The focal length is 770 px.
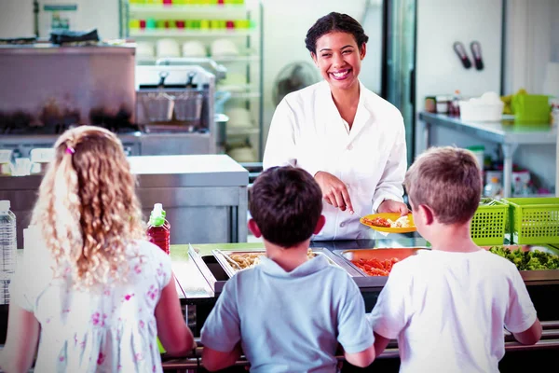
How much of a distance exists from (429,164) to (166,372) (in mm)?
902

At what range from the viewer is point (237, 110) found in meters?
8.25

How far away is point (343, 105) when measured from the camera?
2.88 meters

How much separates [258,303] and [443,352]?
0.42 m

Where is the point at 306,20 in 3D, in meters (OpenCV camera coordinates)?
(0.31, -1.86, 8.61)

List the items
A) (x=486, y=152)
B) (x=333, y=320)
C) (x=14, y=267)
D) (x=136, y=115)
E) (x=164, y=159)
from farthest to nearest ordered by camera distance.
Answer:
(x=486, y=152), (x=136, y=115), (x=164, y=159), (x=14, y=267), (x=333, y=320)

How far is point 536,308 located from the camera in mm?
2244

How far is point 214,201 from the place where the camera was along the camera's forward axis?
369 cm

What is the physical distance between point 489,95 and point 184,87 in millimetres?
2459

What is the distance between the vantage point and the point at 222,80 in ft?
26.3

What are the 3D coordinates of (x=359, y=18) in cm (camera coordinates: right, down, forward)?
(88, -187, 851)

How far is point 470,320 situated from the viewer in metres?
1.68

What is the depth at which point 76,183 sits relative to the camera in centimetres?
152

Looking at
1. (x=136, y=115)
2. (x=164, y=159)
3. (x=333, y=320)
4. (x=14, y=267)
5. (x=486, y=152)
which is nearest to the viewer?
(x=333, y=320)

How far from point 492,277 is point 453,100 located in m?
5.58

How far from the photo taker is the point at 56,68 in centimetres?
574

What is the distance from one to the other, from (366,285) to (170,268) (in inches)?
27.0

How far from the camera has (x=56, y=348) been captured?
156cm

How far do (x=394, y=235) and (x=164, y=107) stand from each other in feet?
7.45

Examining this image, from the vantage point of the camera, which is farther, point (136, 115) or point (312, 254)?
point (136, 115)

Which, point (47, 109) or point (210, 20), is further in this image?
point (210, 20)

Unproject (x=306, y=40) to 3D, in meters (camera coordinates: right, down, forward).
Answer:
(0.10, -0.53, 2.78)
